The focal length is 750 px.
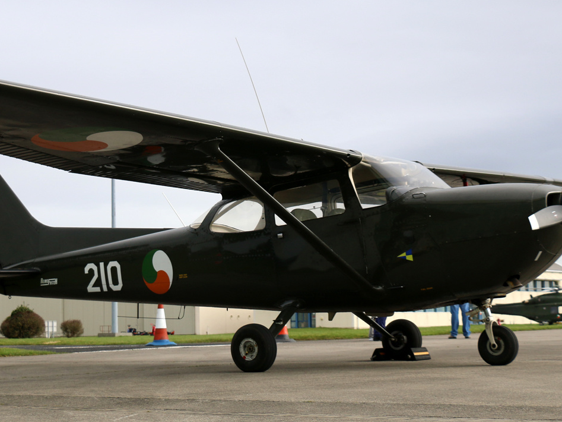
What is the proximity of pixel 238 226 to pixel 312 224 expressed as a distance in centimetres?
110

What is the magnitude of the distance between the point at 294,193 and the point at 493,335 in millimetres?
2986

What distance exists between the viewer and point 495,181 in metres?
13.2

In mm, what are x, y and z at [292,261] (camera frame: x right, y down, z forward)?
(145, 627, 9422)

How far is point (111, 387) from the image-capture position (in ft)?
24.3

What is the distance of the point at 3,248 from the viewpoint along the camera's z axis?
12.6m

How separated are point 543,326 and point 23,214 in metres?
29.2

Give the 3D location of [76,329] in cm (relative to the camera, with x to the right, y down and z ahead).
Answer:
(-1169, 679, 4240)

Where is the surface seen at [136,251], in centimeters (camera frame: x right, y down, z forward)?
(-212, 59, 1086)

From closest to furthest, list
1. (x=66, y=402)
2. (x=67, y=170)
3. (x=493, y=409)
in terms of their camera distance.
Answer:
(x=493, y=409) < (x=66, y=402) < (x=67, y=170)

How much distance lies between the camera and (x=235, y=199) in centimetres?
1014

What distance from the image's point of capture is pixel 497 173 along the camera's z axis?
12.6 m

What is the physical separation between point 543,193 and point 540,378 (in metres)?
1.96

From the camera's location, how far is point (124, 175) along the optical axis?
10.4 meters

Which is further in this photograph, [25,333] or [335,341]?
[25,333]

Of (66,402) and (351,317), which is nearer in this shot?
(66,402)

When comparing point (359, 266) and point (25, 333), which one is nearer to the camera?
point (359, 266)

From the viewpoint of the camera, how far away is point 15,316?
3692 centimetres

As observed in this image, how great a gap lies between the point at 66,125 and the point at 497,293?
518 centimetres

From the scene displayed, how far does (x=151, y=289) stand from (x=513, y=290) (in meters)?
5.01

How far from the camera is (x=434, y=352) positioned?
44.4ft

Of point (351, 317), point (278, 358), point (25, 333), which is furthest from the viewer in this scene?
point (351, 317)

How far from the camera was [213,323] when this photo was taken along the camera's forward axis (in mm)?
46950
